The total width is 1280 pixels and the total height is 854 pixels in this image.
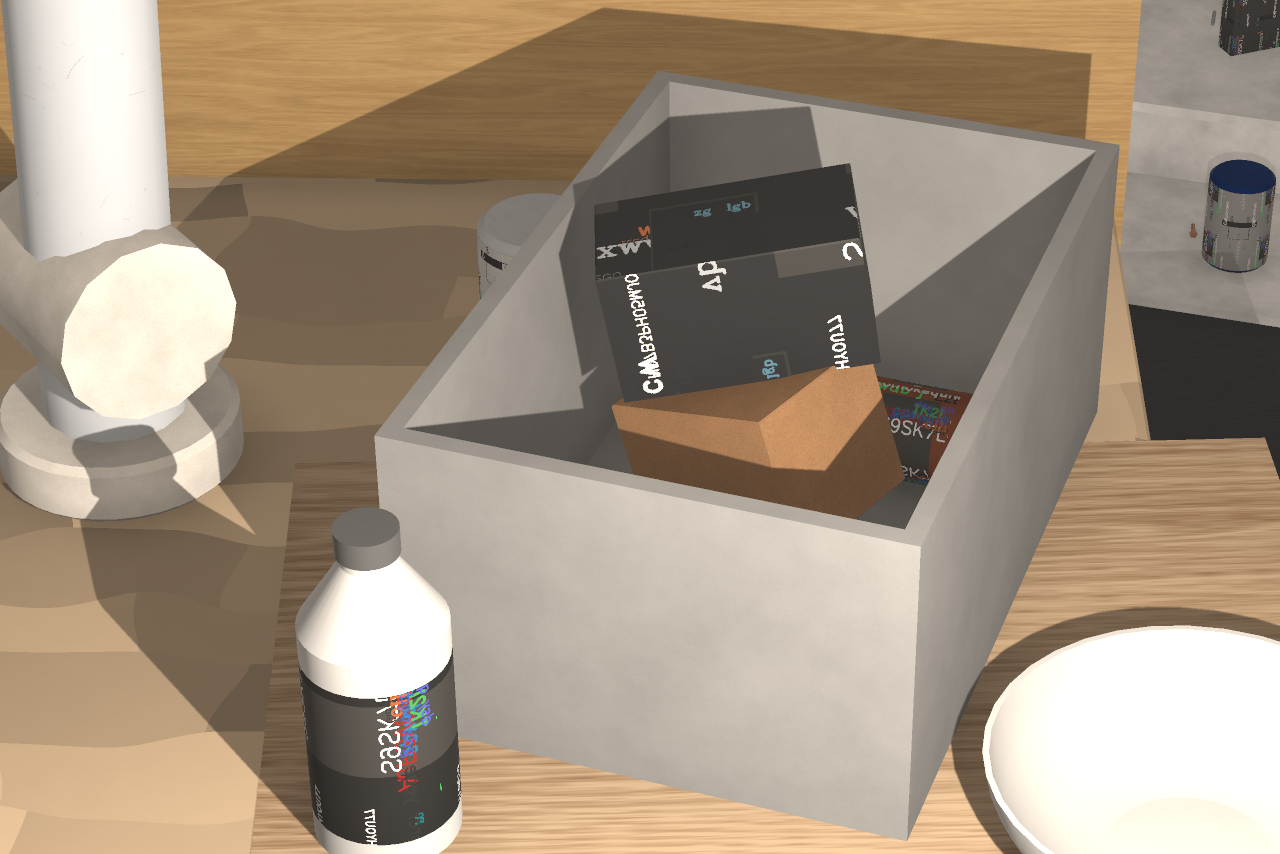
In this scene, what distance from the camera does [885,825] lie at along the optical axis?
1.433 m

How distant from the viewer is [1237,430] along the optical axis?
3261 millimetres

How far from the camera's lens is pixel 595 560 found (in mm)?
1409

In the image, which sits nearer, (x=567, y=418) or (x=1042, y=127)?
(x=567, y=418)

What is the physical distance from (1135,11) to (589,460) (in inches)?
18.18

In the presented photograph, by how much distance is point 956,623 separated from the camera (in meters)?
1.449

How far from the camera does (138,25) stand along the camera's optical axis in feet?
5.053

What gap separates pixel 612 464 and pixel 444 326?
0.588ft

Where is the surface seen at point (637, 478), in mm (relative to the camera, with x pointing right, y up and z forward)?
(-1, -23, 1384)

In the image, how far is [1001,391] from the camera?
1448 mm

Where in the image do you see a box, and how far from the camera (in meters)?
(735,283), 1.511 meters

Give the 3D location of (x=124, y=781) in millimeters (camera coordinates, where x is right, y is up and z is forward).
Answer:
(-247, -170, 1477)

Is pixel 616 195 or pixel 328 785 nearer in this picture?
pixel 328 785

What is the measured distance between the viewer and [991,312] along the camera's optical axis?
1705 millimetres

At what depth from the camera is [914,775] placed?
142.1 centimetres

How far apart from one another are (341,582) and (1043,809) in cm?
34.3

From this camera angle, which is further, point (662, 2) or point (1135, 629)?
point (662, 2)

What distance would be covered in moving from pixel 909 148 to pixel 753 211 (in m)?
0.171
